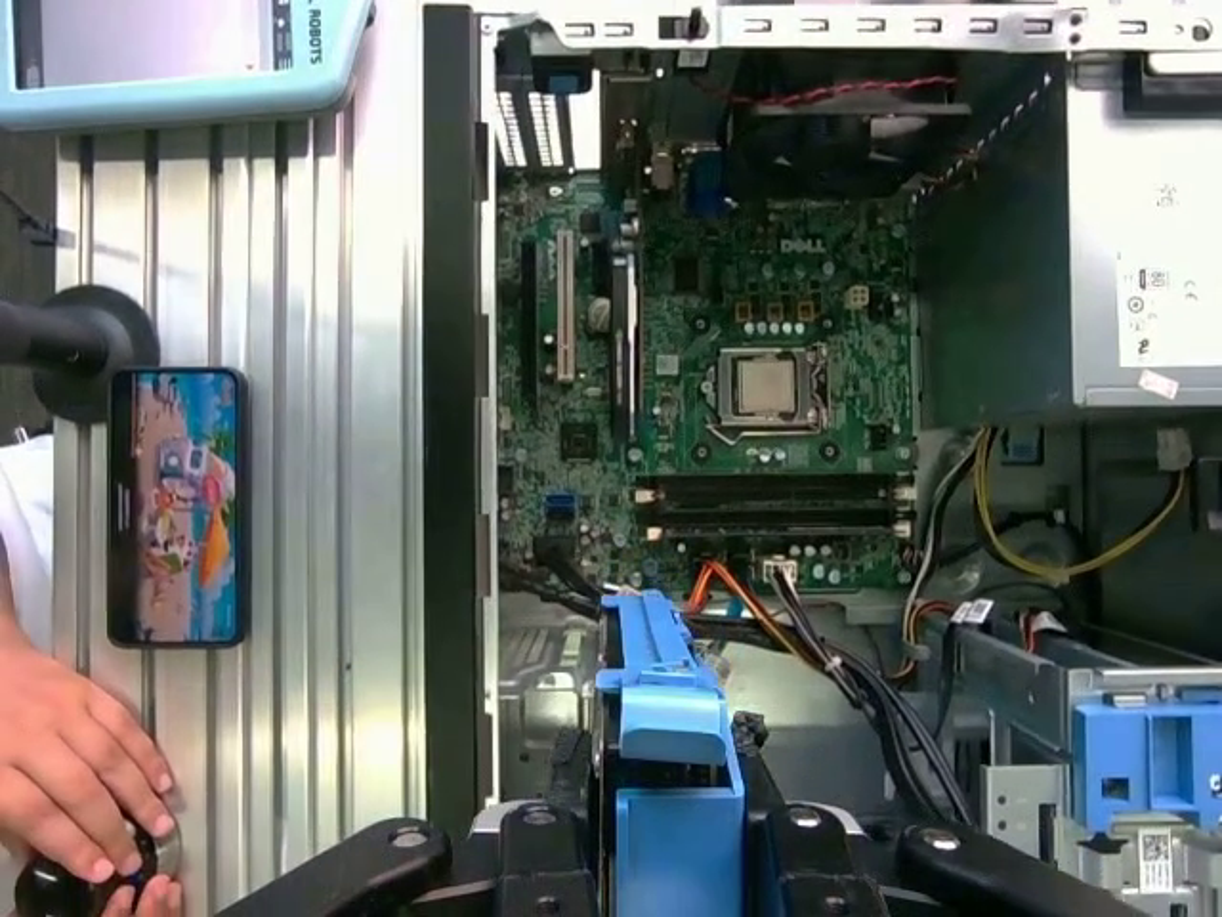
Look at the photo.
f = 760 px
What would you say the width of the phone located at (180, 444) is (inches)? Best guess: 3.2 in.
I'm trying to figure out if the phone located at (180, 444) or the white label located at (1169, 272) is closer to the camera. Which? The white label is closer to the camera.
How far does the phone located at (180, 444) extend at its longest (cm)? 16.2 cm end to end.
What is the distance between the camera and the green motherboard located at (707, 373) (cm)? It's about 43.9 cm away.
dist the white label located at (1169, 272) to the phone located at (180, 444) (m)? About 0.503 m, straight-line.
